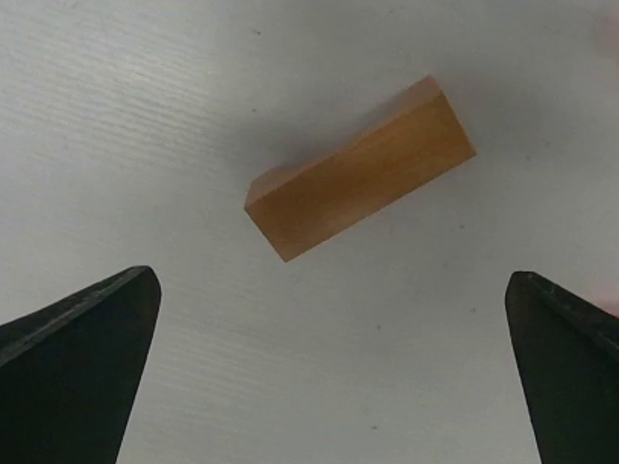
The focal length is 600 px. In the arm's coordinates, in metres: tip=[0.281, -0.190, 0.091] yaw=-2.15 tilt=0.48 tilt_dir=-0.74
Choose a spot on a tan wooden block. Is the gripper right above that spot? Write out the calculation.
Tan wooden block: pixel (301, 205)
Where the gripper would land: (324, 207)
Gap right in the image ≈ -0.007 m
Gap up in the image ≈ 0.000 m
Image right, in the arm's axes = (cos(yaw), sin(yaw)) = (cos(-2.15), sin(-2.15)) = (-0.547, -0.837)
Image up, in the arm's axes = (-sin(yaw), cos(yaw)) = (0.837, -0.547)
Move = gap right · image right + gap up · image up = -0.007 · (-0.547, -0.837) + 0.000 · (0.837, -0.547) = (0.004, 0.006) m
New position = tip + move = (0.281, -0.190) + (0.004, 0.006) = (0.285, -0.184) m
Length of the move = √(0.004² + 0.006²) = 0.007 m
Lined up (within 0.02 m)? 0.007 < 0.02, so yes
